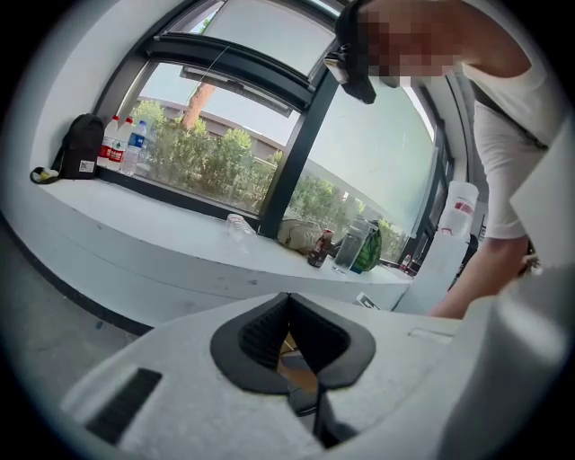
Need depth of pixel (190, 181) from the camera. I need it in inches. Approximately 19.6 inches
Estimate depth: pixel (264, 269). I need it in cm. Approximately 32.1 centimetres
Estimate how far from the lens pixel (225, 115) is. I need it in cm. Approximately 46.0 centimetres
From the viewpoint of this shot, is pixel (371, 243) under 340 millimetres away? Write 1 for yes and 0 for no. 0
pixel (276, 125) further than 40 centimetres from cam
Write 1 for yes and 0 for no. 1
